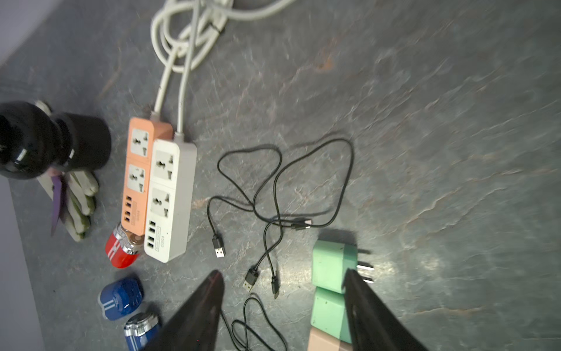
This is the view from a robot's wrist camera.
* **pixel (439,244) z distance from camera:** 19.3 centimetres
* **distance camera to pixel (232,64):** 25.6 centimetres
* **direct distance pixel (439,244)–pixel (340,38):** 22.1 centimetres
